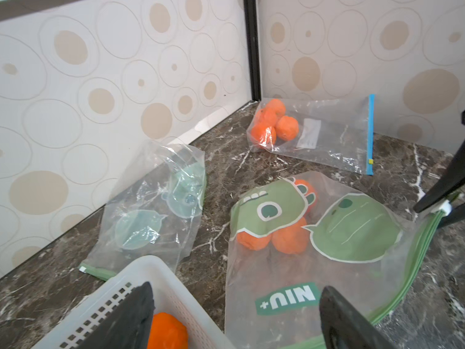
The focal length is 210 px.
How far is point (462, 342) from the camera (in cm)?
27.6
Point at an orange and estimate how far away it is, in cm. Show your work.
Pixel: (256, 243)
Endpoints: (236, 239), (268, 243)
Apparent size = √((268 − 236)² + (243 − 239)²) = 32 px
True size ≈ 5.6 cm
Depth = focal length × true size / apparent size = 210 × 5.6 / 32 = 36.8 cm
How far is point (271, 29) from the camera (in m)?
0.70
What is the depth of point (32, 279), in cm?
44.8
